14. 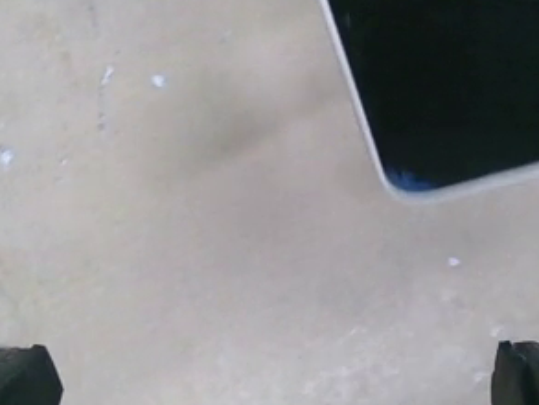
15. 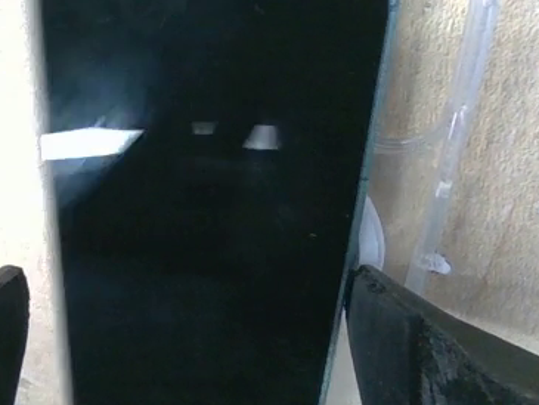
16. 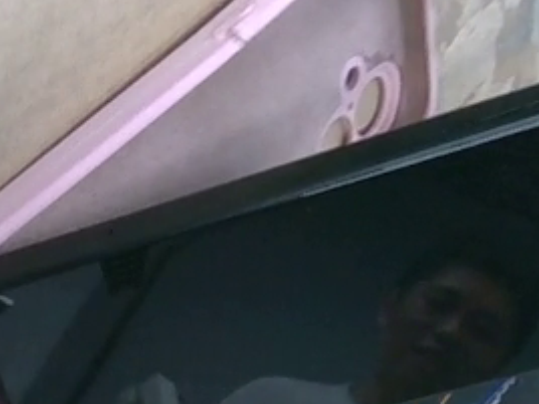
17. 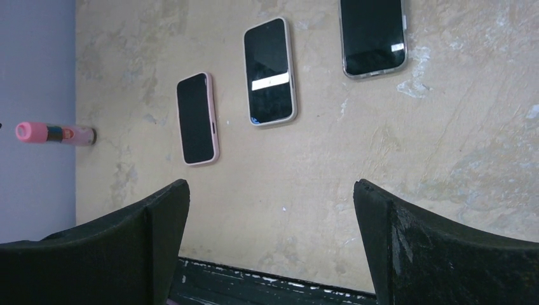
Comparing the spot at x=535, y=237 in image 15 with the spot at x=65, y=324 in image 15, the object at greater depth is the spot at x=65, y=324 in image 15.
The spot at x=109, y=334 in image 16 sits 157 mm from the camera.
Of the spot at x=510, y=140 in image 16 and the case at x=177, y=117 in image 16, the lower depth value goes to the spot at x=510, y=140 in image 16.
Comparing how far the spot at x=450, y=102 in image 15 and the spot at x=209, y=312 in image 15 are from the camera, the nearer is the spot at x=450, y=102 in image 15.
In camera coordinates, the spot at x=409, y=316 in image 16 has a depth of 169 mm.
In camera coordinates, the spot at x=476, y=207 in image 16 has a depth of 154 mm.
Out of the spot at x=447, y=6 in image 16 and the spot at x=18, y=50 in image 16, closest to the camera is the spot at x=18, y=50 in image 16.
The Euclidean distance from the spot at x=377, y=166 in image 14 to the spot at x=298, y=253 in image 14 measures 106 mm.
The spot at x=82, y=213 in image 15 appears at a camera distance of 151 mm.
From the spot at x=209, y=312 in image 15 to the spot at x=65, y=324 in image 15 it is 41 mm.
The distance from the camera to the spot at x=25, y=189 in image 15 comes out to 183 mm.
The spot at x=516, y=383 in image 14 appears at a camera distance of 134 mm.
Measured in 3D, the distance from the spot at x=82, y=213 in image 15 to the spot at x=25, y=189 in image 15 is 43 mm.
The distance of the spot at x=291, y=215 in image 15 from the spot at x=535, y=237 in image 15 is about 50 mm.
